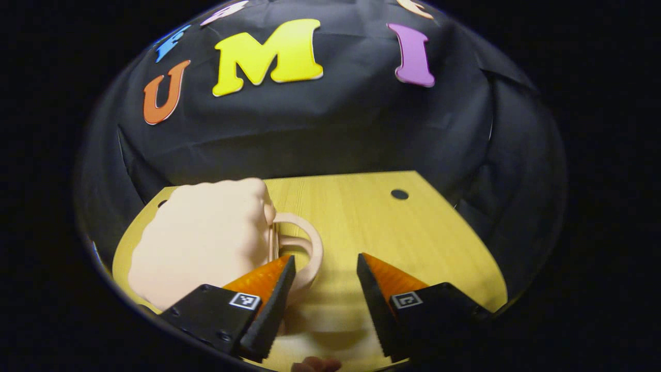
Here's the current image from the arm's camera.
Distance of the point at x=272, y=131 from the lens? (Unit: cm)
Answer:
41.4 cm.
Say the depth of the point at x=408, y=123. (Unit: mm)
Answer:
426 mm.
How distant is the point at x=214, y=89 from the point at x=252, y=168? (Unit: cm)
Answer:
33.5 cm.
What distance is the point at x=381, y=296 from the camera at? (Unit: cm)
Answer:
7.4 cm.
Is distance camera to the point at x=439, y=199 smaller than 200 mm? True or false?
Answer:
False.
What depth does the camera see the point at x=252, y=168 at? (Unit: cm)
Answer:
47.9 cm.
